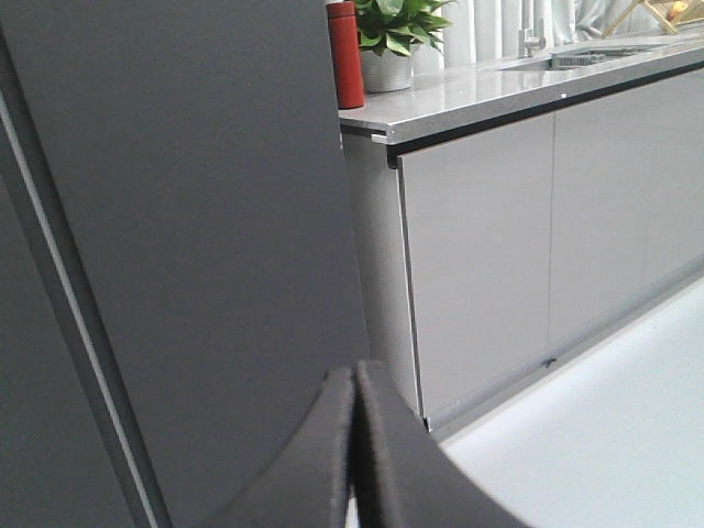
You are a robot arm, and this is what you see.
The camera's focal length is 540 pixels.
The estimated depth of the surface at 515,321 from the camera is 158.9 centimeters.
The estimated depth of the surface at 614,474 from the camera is 114.4 centimeters.
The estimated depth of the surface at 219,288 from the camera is 82.3 centimeters.
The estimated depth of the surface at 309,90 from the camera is 81.8 centimeters.
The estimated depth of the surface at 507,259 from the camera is 149.1 centimeters.
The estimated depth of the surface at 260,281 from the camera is 86.0 centimeters.
